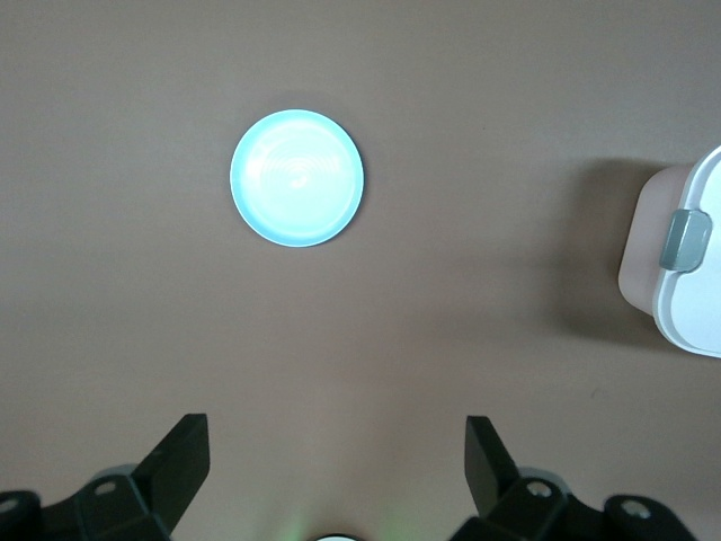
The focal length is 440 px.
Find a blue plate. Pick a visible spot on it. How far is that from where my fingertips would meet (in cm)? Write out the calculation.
Where the fingertips would meet: pixel (336, 440), depth ≈ 16.4 cm
Blue plate: pixel (296, 168), depth ≈ 60.4 cm
Forward = object depth − fingertip depth = 60.4 − 16.4 = 44.0 cm
Right of the fingertips ≈ -8.3 cm
Down from the fingertips ≈ -21.0 cm
Total distance = √(forward² + right² + down²) = √(44.0² + (-8.3)² + (-21.0)²) = 49.5 cm
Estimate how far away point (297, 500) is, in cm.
70.2
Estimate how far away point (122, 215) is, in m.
0.634
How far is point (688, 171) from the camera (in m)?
0.485
